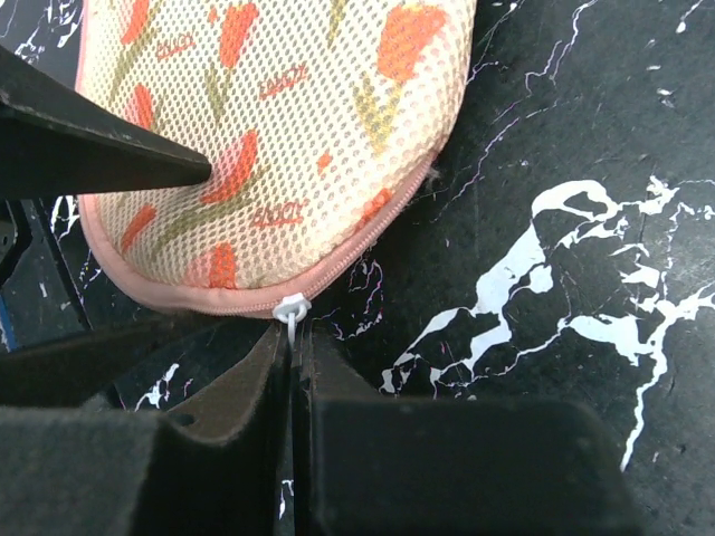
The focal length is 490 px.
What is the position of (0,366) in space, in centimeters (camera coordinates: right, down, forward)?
(-6.4, 1.8, 8.1)

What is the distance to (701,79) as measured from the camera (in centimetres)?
13.3

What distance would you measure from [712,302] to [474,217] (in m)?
0.065

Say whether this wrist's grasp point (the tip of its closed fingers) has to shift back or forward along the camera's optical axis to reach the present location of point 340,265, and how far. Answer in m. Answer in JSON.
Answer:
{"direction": "back", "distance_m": 0.020}

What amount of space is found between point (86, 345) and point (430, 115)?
97 millimetres

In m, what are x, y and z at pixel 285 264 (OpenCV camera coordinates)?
(-0.019, -0.001, 0.129)

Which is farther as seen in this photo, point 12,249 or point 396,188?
point 12,249

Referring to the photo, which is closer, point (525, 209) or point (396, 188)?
point (396, 188)

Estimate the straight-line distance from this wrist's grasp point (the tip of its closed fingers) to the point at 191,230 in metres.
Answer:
0.045

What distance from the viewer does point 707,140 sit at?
0.131 m

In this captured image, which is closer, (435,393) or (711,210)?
(711,210)

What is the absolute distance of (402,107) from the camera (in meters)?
0.123

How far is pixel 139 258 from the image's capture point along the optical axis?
0.161 meters

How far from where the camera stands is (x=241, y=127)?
0.151 metres

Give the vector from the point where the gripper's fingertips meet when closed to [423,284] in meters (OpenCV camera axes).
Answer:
(0.041, -0.013, 0.016)

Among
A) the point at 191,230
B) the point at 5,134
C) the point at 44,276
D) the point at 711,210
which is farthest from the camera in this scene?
the point at 44,276

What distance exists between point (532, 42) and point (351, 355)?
0.118 meters

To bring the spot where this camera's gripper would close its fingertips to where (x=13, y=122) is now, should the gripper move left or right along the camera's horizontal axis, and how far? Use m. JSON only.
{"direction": "left", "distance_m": 0.056}

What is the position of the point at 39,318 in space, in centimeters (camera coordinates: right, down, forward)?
(-19.6, 3.1, 28.2)

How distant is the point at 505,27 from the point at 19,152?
148mm

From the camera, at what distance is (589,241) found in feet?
0.465

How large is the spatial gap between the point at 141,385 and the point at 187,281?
0.110 meters

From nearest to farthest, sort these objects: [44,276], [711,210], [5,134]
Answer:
1. [5,134]
2. [711,210]
3. [44,276]

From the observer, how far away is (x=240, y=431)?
2.34 inches

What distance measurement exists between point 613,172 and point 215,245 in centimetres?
11.6

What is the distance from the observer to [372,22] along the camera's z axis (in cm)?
13.1

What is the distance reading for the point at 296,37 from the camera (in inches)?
5.72
